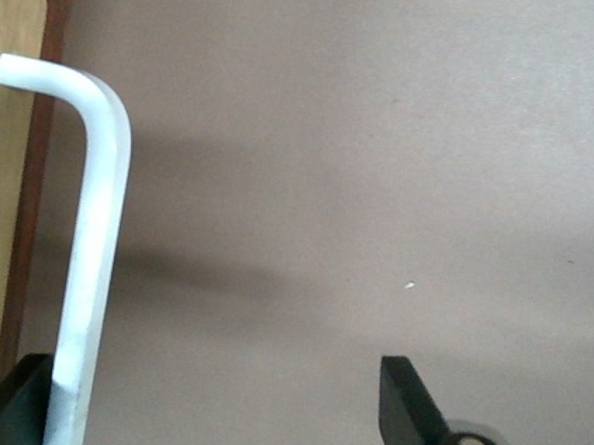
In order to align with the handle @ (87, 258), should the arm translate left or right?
left

